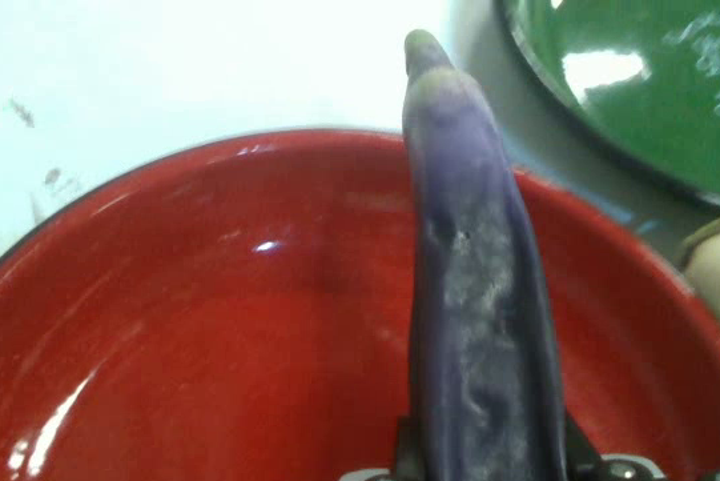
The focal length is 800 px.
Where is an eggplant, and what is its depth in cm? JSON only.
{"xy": [485, 369], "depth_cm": 16.3}
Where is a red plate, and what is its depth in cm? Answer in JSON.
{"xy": [186, 349], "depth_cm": 26.5}
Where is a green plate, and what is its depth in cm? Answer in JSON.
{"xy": [659, 73], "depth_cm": 34.8}
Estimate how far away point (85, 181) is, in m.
0.30
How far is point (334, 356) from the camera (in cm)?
26.8
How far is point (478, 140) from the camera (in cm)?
18.4
